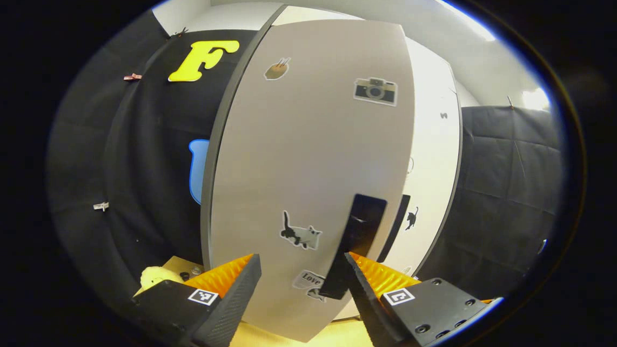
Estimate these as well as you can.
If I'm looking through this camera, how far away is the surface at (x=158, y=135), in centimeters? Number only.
48.4
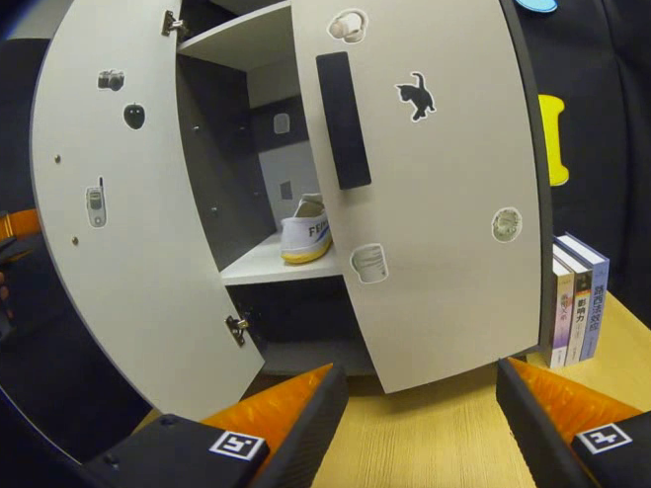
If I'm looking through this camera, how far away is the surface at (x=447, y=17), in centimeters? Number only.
25.5
